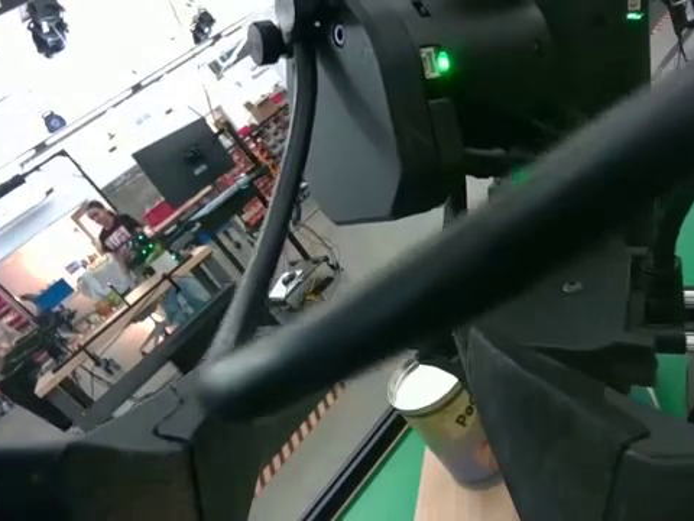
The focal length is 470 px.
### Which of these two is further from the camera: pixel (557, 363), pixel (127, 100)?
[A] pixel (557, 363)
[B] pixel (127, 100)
B

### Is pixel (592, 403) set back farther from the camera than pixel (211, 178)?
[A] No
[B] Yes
A

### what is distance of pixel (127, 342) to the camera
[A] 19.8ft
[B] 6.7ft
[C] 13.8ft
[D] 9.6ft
D

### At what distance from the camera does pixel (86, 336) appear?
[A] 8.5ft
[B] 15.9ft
A

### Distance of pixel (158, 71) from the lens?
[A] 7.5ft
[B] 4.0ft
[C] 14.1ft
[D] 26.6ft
C

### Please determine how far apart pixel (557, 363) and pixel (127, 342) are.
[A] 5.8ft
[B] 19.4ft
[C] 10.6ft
C

